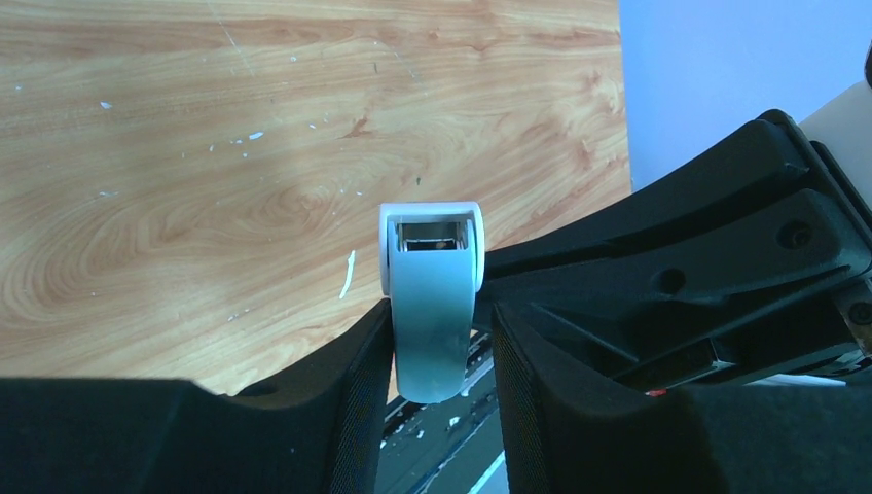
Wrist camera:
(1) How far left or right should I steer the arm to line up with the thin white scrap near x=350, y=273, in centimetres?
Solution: 7 centimetres left or so.
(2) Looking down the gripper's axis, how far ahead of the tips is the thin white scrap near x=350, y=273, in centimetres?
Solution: About 10 centimetres.
